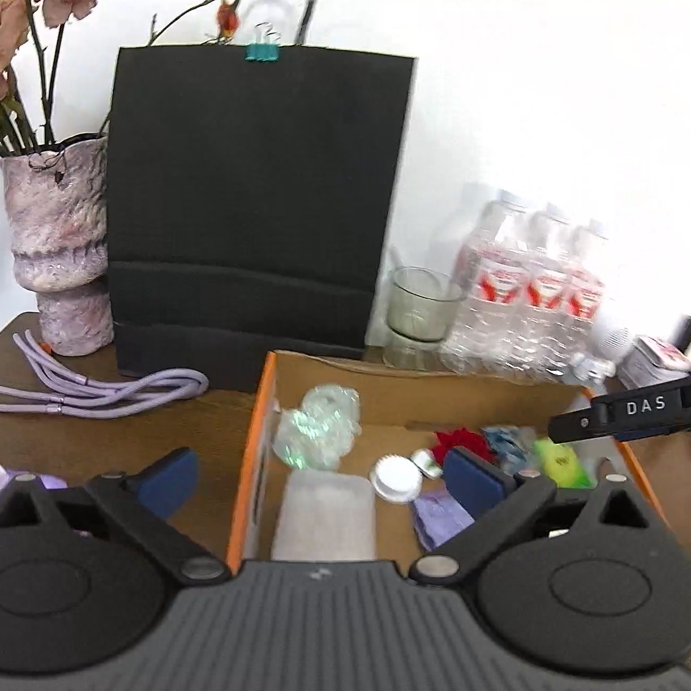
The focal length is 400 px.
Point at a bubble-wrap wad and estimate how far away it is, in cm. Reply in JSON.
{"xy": [318, 431], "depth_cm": 30.1}
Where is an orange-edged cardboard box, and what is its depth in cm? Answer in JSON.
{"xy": [252, 450], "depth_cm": 24.8}
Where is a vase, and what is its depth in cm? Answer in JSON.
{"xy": [61, 246], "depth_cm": 31.9}
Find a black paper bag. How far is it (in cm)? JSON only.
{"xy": [254, 208], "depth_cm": 31.1}
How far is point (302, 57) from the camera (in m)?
0.248
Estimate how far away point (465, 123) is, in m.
0.353
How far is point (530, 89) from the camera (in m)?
0.320
